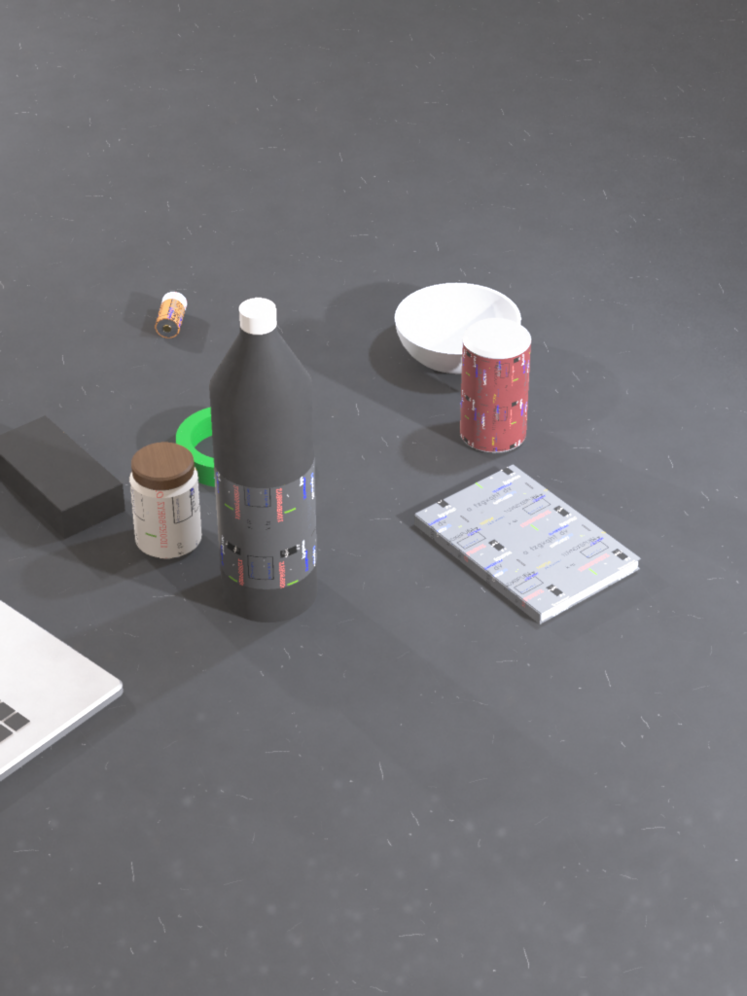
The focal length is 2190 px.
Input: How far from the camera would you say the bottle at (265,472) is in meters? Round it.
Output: 1.9 meters.
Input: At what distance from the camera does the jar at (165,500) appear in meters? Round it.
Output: 2.0 meters.
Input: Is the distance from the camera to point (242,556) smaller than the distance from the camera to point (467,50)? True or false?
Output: True.
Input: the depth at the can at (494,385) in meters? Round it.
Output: 2.1 meters.
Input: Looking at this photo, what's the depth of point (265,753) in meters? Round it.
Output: 1.9 meters.
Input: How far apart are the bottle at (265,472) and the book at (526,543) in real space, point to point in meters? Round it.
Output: 0.3 meters.
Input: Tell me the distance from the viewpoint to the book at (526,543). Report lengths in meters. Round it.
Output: 2.0 meters.
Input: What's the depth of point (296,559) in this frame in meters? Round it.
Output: 1.9 meters.
